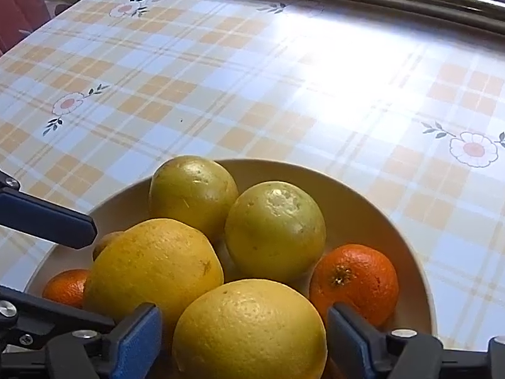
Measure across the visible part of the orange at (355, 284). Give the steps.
True span ≈ 3.7 cm
Edges: (311, 279), (398, 289)
Span in pixels = √((398 − 311)² + (289 − 279)²) = 88 px
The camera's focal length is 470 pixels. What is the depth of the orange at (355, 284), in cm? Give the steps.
Distance from the camera = focal length × true span / span in pixels = 470 × 3.7 / 88 = 19.8 cm
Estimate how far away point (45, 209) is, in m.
0.21
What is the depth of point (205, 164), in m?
0.23
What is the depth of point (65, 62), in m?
0.44
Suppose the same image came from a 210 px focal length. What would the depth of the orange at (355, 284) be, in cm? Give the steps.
Distance from the camera = focal length × true span / span in pixels = 210 × 3.7 / 88 = 8.8 cm
